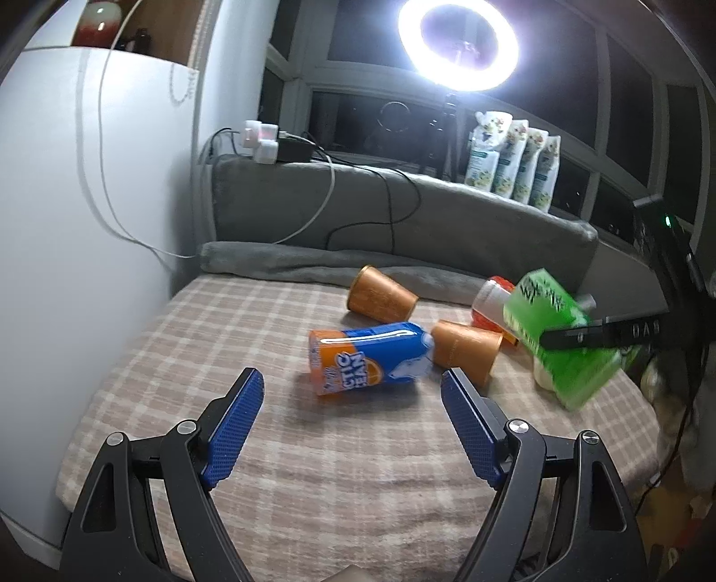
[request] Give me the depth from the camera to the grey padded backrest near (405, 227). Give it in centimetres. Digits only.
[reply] 46.8
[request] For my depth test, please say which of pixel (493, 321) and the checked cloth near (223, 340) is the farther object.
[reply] pixel (493, 321)
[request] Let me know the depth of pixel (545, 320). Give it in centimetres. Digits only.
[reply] 18.7
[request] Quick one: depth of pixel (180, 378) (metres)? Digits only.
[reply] 0.249
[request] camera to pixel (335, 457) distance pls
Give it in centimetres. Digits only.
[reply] 20.8
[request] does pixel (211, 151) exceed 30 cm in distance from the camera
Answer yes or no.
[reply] Yes
